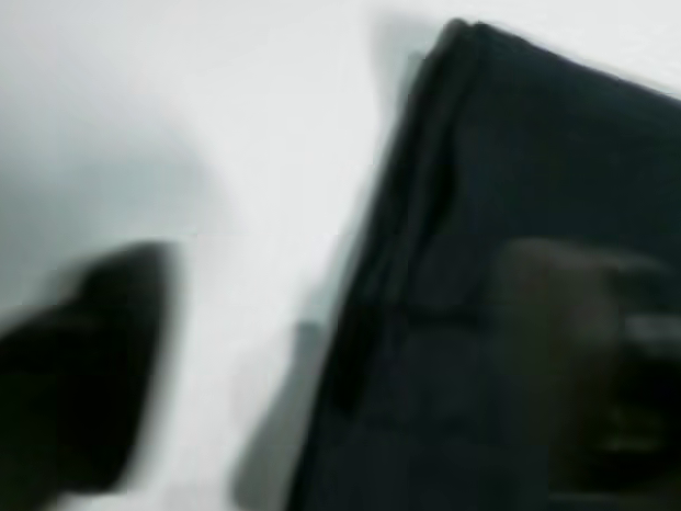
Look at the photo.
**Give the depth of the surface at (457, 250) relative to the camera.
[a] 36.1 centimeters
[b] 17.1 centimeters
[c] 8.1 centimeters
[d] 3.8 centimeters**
b

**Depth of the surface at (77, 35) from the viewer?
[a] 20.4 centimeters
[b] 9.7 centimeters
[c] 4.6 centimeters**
a

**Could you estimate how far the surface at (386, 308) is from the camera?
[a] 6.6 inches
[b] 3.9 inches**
a

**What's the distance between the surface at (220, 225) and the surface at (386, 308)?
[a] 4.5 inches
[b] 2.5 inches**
b

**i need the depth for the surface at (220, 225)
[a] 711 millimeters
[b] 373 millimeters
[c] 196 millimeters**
c

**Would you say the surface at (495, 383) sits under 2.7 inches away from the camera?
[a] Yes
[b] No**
b

